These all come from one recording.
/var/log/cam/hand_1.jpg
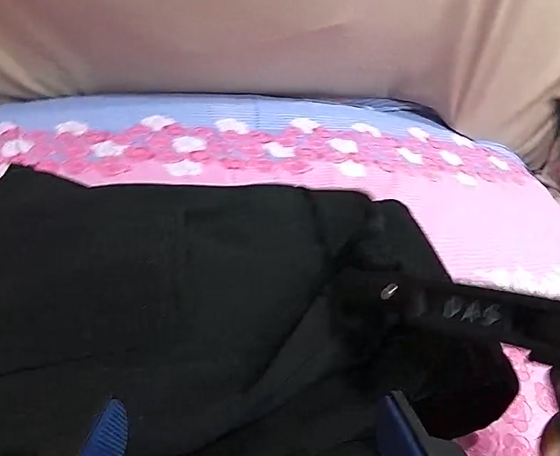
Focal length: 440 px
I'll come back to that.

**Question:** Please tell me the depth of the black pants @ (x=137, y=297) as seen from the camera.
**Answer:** 20.5 cm

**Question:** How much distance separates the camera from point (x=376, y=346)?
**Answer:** 22.0 cm

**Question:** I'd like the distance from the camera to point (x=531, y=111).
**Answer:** 69.0 cm

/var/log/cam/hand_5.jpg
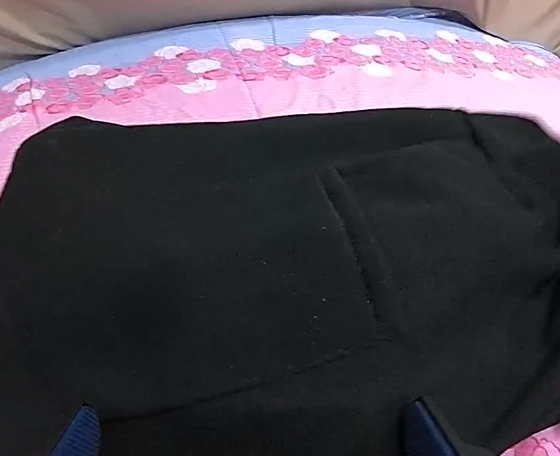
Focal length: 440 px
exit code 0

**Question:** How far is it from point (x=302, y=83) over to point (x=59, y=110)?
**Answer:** 24.1 cm

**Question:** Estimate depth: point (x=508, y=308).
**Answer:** 14.3 cm

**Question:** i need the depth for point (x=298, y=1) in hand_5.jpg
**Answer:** 55.8 cm

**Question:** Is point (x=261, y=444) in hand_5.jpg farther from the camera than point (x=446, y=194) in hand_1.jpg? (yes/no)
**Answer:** no

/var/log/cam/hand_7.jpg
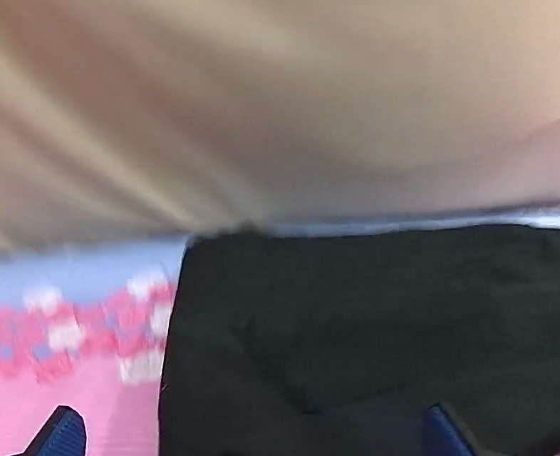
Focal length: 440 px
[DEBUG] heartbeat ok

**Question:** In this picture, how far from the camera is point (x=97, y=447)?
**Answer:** 21.0 cm

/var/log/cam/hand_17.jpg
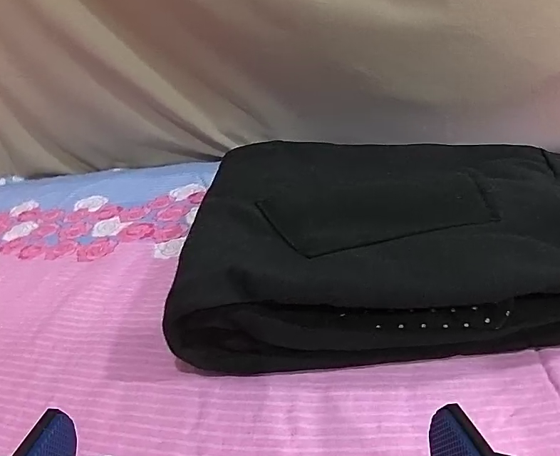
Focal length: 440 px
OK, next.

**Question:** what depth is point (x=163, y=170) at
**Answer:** 49.3 cm

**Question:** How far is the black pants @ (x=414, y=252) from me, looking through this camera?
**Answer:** 20.0 cm

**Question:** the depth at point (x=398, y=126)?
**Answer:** 44.4 cm

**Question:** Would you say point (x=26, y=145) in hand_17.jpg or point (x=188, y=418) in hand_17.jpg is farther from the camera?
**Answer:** point (x=26, y=145) in hand_17.jpg

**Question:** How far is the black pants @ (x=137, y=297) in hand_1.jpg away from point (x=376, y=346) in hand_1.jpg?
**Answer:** 12.4 cm

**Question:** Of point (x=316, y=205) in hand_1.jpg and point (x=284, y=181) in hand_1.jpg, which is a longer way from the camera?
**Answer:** point (x=284, y=181) in hand_1.jpg

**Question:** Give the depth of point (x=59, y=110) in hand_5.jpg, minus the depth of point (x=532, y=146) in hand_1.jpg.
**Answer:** -36.0 cm

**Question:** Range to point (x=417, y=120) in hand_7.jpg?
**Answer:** 36.9 cm

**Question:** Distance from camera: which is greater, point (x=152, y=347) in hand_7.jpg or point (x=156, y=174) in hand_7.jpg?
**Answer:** point (x=156, y=174) in hand_7.jpg

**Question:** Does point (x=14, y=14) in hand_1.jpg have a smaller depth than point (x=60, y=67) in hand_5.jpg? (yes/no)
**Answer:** yes

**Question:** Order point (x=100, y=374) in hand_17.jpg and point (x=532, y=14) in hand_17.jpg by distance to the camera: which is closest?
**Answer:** point (x=100, y=374) in hand_17.jpg

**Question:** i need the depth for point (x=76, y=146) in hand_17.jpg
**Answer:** 50.0 cm

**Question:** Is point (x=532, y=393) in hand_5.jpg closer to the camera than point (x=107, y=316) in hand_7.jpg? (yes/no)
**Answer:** yes

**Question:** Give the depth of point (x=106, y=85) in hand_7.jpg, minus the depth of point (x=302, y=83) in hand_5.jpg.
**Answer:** -8.6 cm

